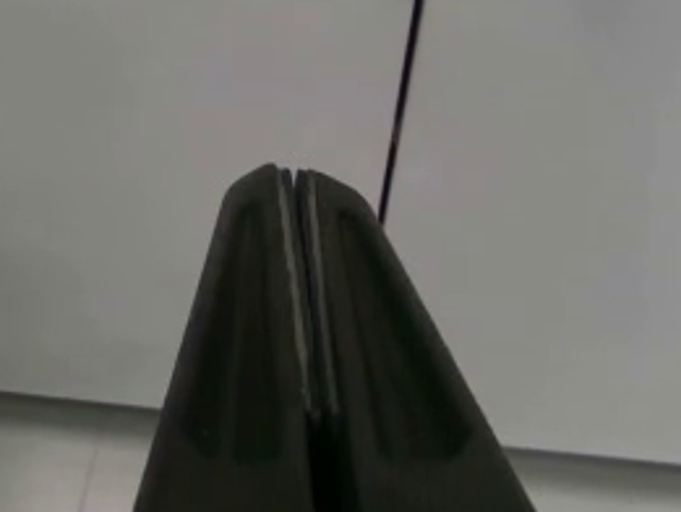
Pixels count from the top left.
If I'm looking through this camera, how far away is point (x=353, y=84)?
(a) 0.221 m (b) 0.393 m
b
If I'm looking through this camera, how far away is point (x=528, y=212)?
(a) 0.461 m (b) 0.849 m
a
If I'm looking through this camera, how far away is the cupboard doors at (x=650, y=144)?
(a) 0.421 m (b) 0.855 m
a
